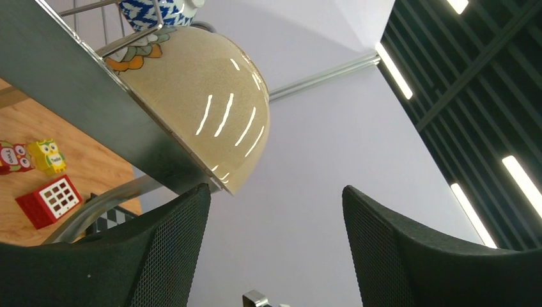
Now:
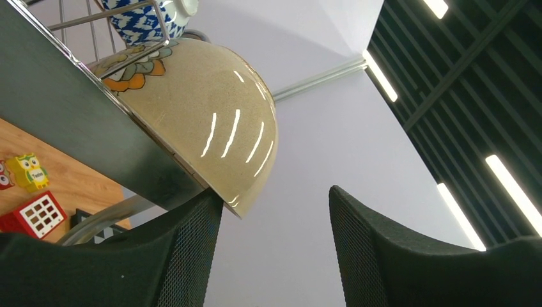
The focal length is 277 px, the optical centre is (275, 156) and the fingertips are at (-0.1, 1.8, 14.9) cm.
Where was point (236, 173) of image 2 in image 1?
[227, 152]
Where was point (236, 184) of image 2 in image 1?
[227, 162]
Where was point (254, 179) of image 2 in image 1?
[245, 159]
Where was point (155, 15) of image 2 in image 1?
[163, 6]
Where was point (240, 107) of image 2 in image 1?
[229, 88]
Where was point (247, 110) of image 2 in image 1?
[237, 92]
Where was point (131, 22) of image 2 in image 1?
[141, 13]
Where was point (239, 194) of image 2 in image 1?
[229, 172]
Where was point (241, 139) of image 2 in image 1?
[233, 120]
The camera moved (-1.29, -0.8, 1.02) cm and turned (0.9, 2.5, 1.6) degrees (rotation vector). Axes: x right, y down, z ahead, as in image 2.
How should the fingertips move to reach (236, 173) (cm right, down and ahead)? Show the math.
In image 1: (227, 152)
Lens distortion: small
Corrected for the turn = (227, 152) rotated by (-0.9, -2.5, -1.6) degrees = (214, 158)
Shift in x = 214 - 236 = -22 px
Pixels from centre = 214 - 275 = -61 px
Depth = (focal length * move right - pixels from centre * move ahead) / shift = (277 * (-1.29) - (-61) * 1.02) / (-22) = (-357.33 - (-62.22)) / (-22) = -295.11 / (-22) = 13.4 cm
Right of the camera = (x - centre x) * depth / focal length = (236 - 275) * 13.4 / 277 = -1.9 cm
Down from the camera = (y - centre y) * depth / focal length = (173 - 156) * 13.4 / 277 = 0.8 cm
Offset = (right, down, depth) - fingertips = (-1.9, 0.8, 13.4) - (-0.1, 1.8, 14.9) = (-1.8, -1.0, -1.5) cm
Between the fingers? no
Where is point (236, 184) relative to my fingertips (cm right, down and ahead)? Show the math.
In image 1: (227, 162)
Lens distortion: small
Corrected for the turn = (227, 162) rotated by (-0.9, -2.5, -1.6) degrees = (215, 168)
Shift in x = 215 - 236 = -21 px
Pixels from centre = 215 - 275 = -60 px
Depth = (focal length * move right - pixels from centre * move ahead) / shift = (277 * (-1.29) - (-60) * 1.02) / (-21) = (-357.33 - (-61.2)) / (-21) = -296.13 / (-21) = 14.1 cm
Right of the camera = (x - centre x) * depth / focal length = (236 - 275) * 14.1 / 277 = -2.0 cm
Down from the camera = (y - centre y) * depth / focal length = (184 - 156) * 14.1 / 277 = 1.4 cm
Offset = (right, down, depth) - fingertips = (-2.0, 1.4, 14.1) - (-0.1, 1.8, 14.9) = (-1.9, -0.4, -0.8) cm
Between the fingers? yes
